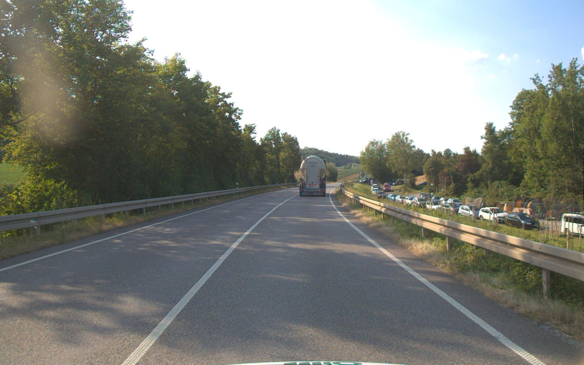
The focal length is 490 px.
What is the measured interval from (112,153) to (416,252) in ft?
64.4

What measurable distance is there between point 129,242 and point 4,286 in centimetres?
498

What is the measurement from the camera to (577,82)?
2600 inches

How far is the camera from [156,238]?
13209mm

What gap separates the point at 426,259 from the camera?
10.1 meters

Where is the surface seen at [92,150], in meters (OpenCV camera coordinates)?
(-9.75, -1.34, 23.42)

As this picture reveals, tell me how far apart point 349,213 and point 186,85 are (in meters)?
17.8

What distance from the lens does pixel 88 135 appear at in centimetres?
2338

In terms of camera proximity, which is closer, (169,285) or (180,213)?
(169,285)

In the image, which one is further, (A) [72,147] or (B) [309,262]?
(A) [72,147]

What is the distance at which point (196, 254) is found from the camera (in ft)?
34.3

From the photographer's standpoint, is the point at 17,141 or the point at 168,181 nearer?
the point at 17,141

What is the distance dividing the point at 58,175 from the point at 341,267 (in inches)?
770

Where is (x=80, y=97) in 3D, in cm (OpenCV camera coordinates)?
(-960, -347, 2176)

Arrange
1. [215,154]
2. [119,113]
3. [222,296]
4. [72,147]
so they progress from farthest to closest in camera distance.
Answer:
[215,154] > [119,113] > [72,147] > [222,296]

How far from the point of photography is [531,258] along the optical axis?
6844 mm

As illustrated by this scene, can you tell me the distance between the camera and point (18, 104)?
16.2 metres

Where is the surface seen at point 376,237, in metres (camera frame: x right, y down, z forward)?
(2.27, 1.58, 14.08)

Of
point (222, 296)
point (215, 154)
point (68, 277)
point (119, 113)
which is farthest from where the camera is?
point (215, 154)

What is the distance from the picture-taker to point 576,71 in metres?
66.3

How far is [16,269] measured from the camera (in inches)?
336

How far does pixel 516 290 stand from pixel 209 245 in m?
7.23

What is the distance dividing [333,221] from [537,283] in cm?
1312
